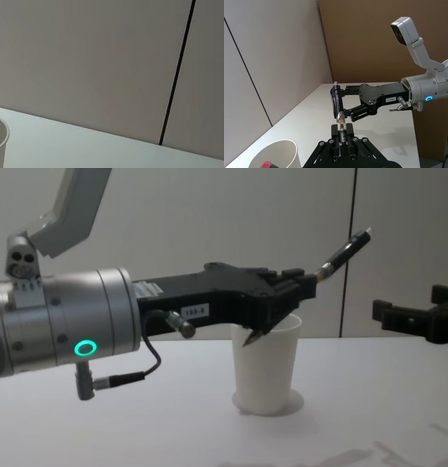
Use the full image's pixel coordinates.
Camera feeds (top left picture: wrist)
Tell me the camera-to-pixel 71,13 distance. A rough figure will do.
About 485 mm
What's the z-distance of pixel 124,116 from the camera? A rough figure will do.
About 533 mm
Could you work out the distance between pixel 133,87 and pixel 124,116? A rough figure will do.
About 52 mm
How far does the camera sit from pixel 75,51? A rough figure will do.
About 506 mm
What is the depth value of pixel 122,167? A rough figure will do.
About 471 mm
